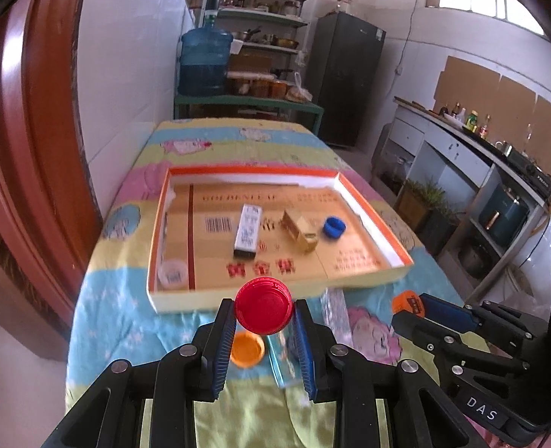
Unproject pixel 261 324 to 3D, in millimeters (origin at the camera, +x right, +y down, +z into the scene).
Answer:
(-7, 52, 112)

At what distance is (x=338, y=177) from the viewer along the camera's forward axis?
41.9 centimetres

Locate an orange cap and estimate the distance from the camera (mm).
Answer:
(246, 349), 172 mm

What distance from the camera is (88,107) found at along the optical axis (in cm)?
20.5

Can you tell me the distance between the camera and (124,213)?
0.28 metres

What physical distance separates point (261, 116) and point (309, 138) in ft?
4.32

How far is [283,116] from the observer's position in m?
2.19

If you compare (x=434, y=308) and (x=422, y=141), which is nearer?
(x=434, y=308)

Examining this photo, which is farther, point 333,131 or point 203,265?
point 333,131

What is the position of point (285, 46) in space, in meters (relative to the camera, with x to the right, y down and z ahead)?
(0.111, -1.706, 1.758)

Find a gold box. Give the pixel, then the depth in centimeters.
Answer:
(301,230), 28.1 centimeters

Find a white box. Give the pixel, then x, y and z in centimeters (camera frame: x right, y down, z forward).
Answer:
(248, 231), at (-3.2, 0.9, 27.0)

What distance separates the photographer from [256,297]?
11.7 centimetres

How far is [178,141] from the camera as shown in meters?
0.51

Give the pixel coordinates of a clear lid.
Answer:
(173,273)

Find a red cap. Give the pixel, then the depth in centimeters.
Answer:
[263, 306], 11.6 centimeters

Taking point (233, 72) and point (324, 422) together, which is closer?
point (324, 422)

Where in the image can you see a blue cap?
(333, 227)

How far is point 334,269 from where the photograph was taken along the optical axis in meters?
0.27

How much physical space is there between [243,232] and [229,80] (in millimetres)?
1147

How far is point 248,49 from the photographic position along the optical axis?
1.86 m

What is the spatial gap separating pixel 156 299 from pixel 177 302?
0.75 inches

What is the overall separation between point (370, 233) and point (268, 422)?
29.3cm
